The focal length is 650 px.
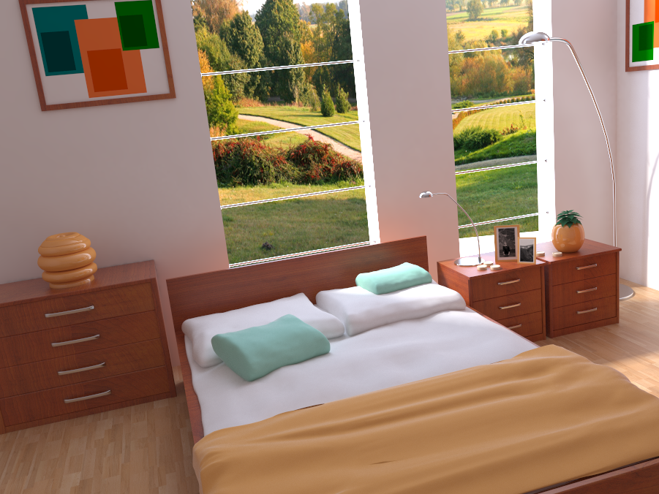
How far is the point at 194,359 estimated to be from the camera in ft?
9.31

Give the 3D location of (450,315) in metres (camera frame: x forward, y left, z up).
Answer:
(3.01, -0.56, -0.32)

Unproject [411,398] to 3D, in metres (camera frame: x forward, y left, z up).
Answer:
(2.21, -0.28, -0.52)

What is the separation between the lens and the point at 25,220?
10.7 feet

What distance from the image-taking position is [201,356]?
9.04ft

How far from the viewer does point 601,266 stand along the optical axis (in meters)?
3.45

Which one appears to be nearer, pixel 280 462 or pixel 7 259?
pixel 280 462

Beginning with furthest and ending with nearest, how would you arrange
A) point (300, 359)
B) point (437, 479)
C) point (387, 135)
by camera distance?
point (387, 135), point (300, 359), point (437, 479)

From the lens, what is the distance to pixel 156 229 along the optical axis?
345 cm

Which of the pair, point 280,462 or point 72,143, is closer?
point 280,462

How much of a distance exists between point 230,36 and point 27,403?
11.3ft

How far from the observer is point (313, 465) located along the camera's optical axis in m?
1.90

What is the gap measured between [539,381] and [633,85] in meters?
2.51

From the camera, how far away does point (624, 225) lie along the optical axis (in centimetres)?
420

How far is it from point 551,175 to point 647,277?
0.88m

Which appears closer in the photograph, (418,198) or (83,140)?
(83,140)

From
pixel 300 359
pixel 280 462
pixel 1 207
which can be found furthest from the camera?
pixel 1 207

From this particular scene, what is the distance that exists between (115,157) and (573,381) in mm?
2411

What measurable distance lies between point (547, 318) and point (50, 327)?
8.17 ft

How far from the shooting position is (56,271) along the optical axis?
10.1ft

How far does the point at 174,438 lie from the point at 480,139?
4.08 metres

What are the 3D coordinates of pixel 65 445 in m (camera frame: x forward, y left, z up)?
(2.86, 1.16, -0.87)

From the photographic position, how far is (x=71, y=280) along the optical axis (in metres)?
3.06
